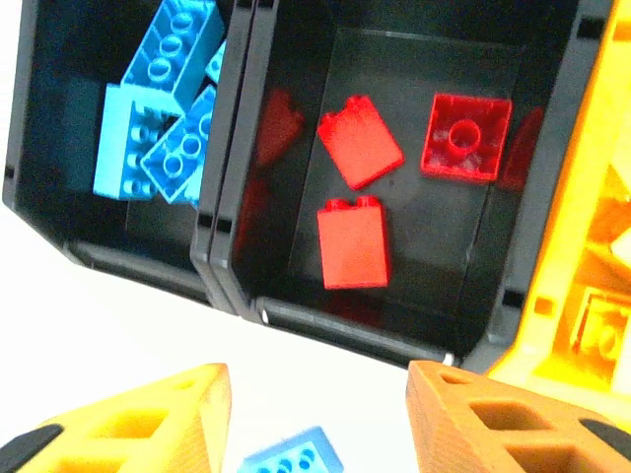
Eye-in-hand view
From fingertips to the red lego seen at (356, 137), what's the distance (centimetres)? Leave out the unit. 14.1
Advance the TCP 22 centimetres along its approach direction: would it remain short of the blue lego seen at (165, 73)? No.
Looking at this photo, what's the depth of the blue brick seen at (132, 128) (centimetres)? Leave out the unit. 22.4
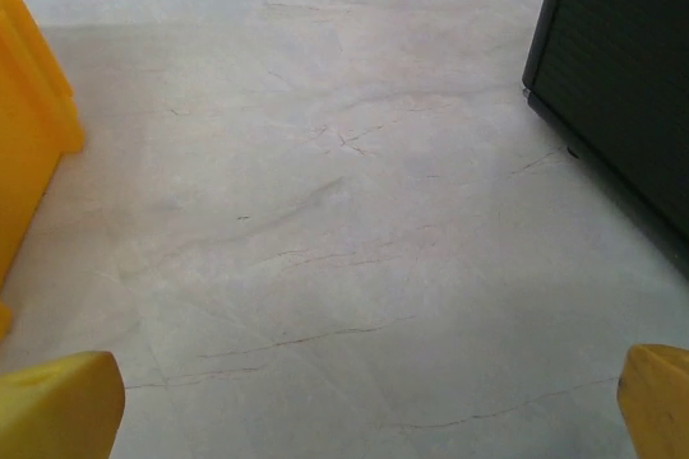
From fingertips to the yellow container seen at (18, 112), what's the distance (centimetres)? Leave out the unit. 18.0
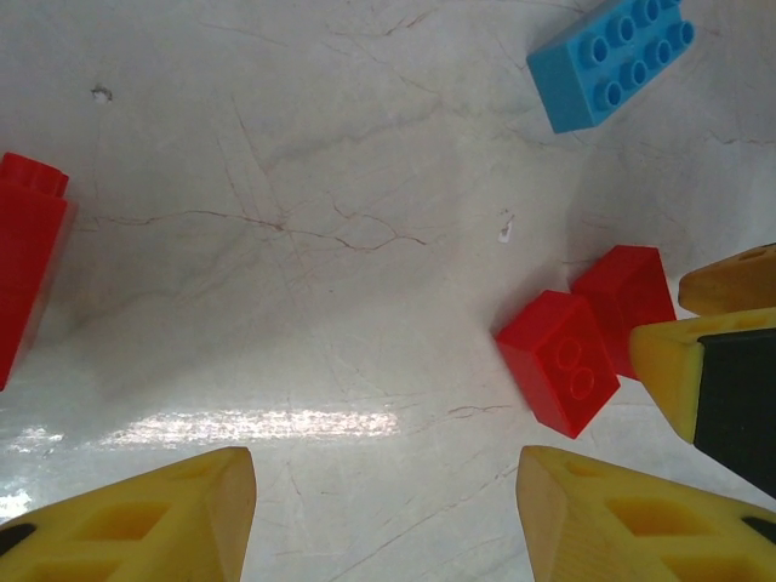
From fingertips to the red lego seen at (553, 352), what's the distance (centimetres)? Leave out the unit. 10.3
